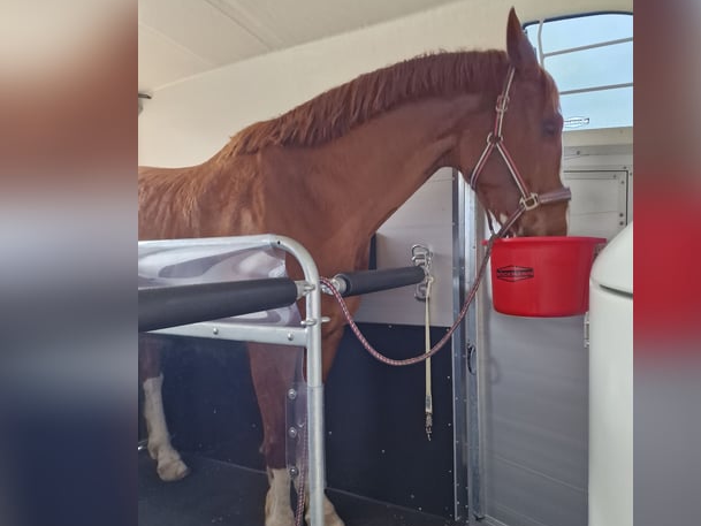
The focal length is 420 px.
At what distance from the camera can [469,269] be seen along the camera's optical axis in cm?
135

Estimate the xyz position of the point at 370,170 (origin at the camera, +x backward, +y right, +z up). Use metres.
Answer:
(-1.22, 0.06, 0.27)

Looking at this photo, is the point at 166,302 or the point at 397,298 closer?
the point at 166,302

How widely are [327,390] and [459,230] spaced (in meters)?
0.80

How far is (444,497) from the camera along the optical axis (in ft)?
4.47

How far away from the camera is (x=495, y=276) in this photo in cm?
104

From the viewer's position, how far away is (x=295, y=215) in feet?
4.03

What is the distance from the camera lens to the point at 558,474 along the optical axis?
1135mm

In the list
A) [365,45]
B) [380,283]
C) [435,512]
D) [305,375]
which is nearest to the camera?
[305,375]

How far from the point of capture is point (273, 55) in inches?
75.0

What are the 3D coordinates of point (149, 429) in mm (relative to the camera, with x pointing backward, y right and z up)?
(-1541, -724, -605)

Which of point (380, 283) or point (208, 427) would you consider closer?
point (380, 283)

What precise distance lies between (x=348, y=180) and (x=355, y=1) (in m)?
0.70

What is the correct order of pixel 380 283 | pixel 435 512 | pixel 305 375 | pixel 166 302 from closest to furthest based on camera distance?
pixel 166 302
pixel 305 375
pixel 380 283
pixel 435 512

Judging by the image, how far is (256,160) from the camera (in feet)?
4.15

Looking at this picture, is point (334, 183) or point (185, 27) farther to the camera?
point (185, 27)

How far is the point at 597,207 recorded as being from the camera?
1.14 m

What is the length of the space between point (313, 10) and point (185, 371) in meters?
1.33

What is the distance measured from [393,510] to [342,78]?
5.43ft

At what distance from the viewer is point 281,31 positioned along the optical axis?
1738mm

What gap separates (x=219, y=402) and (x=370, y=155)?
0.92 metres

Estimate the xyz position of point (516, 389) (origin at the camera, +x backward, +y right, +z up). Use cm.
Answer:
(-124, 52, -39)

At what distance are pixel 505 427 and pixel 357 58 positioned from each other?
1.45m
